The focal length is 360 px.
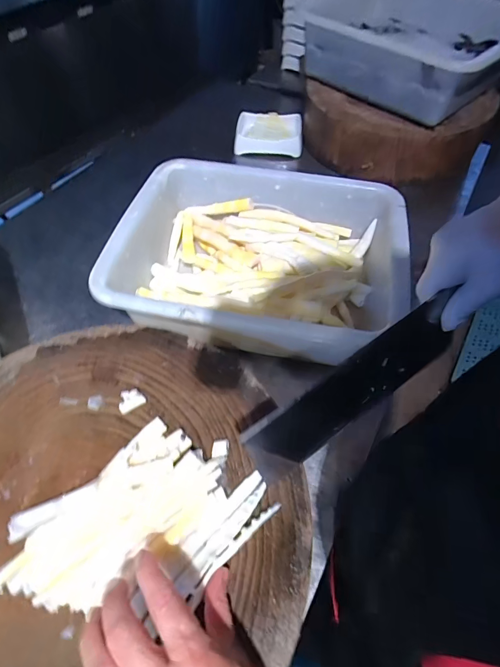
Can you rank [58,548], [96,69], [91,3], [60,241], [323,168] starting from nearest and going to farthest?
1. [58,548]
2. [60,241]
3. [323,168]
4. [91,3]
5. [96,69]

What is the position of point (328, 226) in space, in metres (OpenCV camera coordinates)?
(0.137, -0.186, 0.618)

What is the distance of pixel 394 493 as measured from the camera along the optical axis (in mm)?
289

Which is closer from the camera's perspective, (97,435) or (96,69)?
(97,435)

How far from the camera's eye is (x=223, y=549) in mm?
300

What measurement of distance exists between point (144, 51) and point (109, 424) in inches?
43.89

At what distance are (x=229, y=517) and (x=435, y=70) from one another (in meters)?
0.747

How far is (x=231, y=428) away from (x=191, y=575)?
128mm

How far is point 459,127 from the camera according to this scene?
66.3 cm

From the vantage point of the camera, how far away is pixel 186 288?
0.568 m

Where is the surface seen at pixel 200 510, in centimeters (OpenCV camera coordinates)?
(-4.4, 15.7, 31.7)

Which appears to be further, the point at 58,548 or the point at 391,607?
the point at 58,548

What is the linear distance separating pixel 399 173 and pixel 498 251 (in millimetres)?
529

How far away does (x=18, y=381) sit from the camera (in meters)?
0.398

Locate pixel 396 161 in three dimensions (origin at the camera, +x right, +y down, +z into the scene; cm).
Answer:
(28.8, -33.8, 70.2)

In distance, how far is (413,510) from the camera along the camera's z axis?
0.246 meters

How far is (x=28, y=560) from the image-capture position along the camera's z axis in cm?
28.8

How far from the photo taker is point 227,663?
0.720 ft

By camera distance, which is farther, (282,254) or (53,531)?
(282,254)

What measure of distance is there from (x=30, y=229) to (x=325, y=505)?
2.294 ft

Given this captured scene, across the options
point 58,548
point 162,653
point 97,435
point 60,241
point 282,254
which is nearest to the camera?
point 162,653

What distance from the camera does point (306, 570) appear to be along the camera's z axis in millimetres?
296

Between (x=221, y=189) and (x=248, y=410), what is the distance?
408 mm
